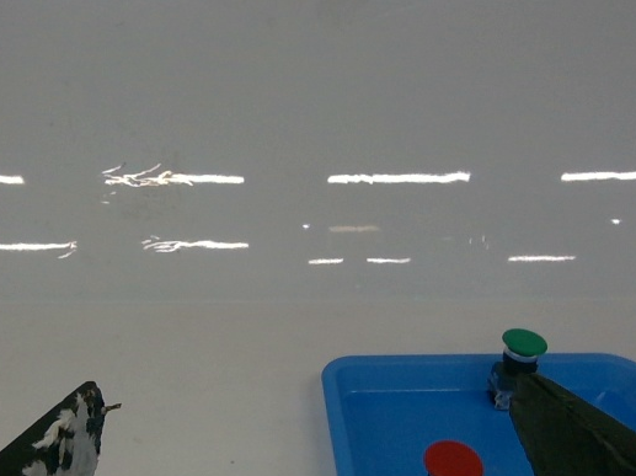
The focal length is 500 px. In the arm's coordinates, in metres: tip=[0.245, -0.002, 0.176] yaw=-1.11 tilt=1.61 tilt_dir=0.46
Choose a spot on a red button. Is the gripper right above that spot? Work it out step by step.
Red button: pixel (453, 464)
Spot straight below the gripper: below the image
Error right in the image: about 0.116 m
Error up in the image: about 0.152 m
Image right, in the arm's axes = (cos(yaw), sin(yaw)) = (cos(-1.11), sin(-1.11)) = (0.445, -0.896)
Image up, in the arm's axes = (-sin(yaw), cos(yaw)) = (0.896, 0.445)
Move = error right * image right + error up * image up = 0.116 * (0.445, -0.896) + 0.152 * (0.896, 0.445) = (0.188, -0.036) m
Goal = tip + move = (0.245, -0.002) + (0.188, -0.036) = (0.433, -0.038) m
Distance to move = sqrt(0.188^2 + (-0.036)^2) = 0.191 m
Lined up (within 0.02 m)? 0.191 >= 0.02, so no
